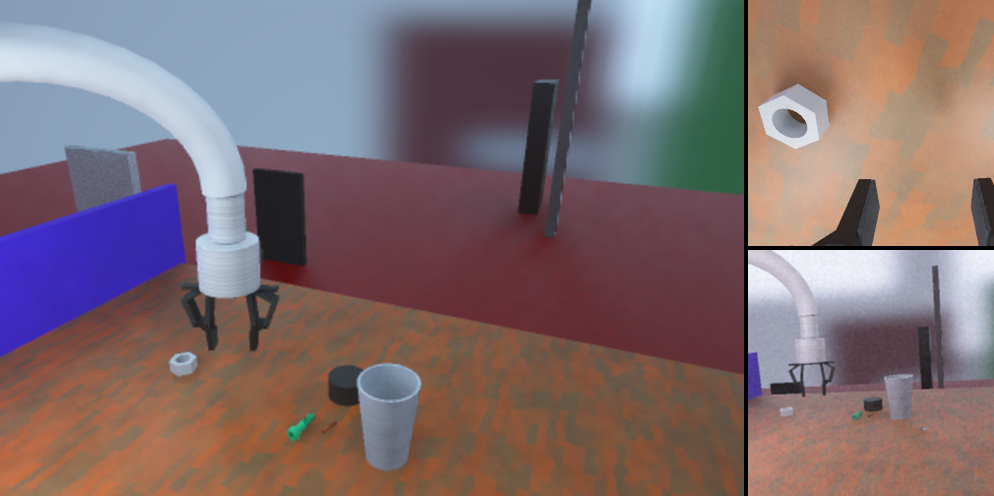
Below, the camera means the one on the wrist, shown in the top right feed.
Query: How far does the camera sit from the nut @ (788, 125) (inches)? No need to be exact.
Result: 7
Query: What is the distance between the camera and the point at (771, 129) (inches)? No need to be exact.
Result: 6
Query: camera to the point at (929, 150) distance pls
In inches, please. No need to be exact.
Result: 6
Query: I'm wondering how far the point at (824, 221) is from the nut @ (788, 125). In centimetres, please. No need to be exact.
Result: 11
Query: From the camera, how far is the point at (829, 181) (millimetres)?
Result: 198
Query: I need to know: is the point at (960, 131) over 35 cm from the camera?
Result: no
